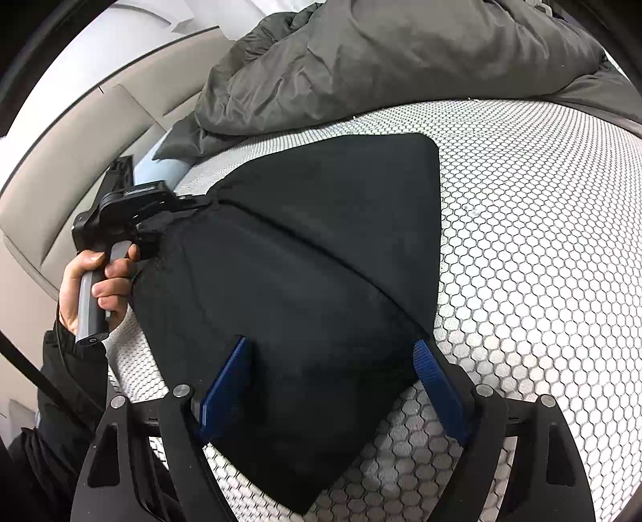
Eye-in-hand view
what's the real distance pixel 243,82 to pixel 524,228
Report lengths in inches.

roughly 24.7 in

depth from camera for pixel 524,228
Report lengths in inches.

5.7 in.

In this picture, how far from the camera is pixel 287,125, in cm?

Its depth is about 42.2 cm.

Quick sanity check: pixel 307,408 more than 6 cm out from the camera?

Yes.

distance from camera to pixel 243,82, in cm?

I'd say 43.0 cm.

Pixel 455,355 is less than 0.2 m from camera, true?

Yes.

